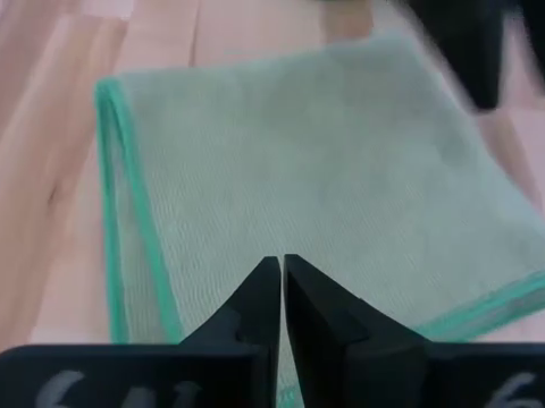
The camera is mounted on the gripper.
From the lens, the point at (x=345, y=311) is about 70 millimetres away.
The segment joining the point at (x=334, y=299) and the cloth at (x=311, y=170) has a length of 139 millimetres.
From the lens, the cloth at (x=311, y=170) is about 208 millimetres away.
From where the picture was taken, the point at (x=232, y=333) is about 61 millimetres away.
